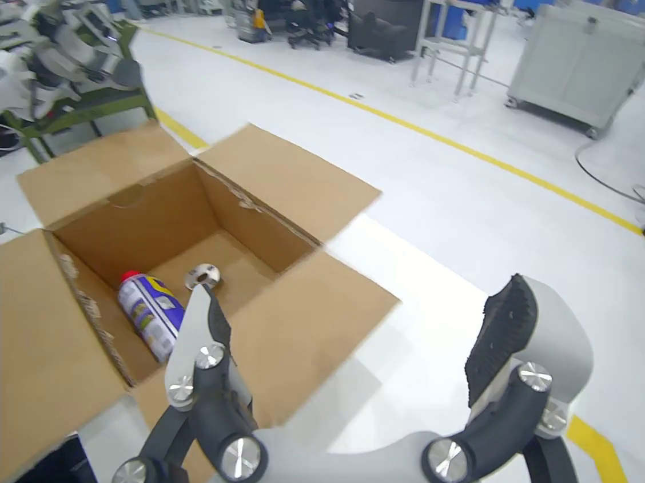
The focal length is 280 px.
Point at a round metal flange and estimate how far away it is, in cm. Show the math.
Position in the image: (207, 273)
Endpoints: (185, 277), (221, 275)
Size in pixels = sqrt((221 - 185)^2 + (277 - 275)^2) = 36 px
Actual size ≈ 6.1 cm
Depth = focal length * actual size / size in pixels = 280 * 6.1 / 36 = 47.4 cm
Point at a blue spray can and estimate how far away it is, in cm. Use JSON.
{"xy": [148, 302], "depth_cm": 37.7}
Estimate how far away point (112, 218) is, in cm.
40.1
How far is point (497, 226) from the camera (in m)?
1.557
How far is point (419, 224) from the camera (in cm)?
153.5
